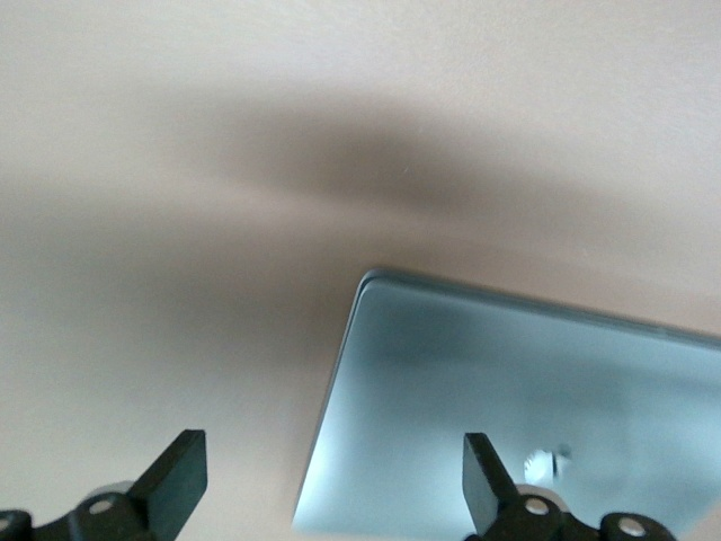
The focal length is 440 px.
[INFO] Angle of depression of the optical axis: 63 degrees
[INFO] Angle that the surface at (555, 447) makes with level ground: 0 degrees
